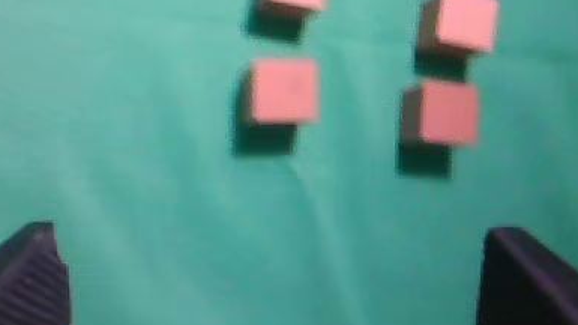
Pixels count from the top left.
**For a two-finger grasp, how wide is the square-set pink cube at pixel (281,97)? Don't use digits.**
Three centimetres.

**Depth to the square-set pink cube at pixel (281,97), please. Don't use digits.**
Thirty-four centimetres.

